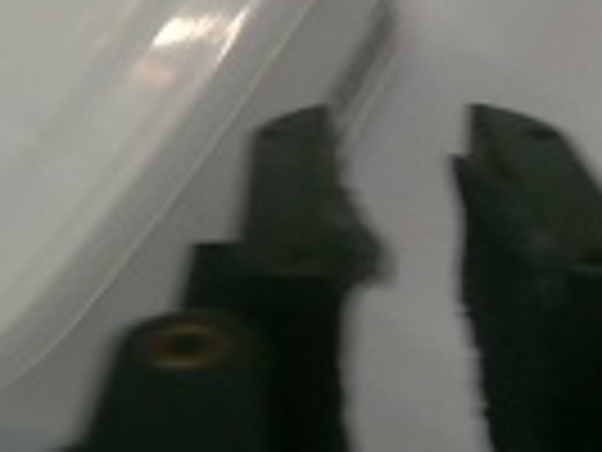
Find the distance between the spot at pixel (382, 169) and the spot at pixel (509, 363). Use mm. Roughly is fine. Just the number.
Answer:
88
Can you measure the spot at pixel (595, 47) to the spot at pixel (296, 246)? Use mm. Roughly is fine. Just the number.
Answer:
106
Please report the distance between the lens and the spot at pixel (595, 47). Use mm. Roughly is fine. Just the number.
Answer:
169
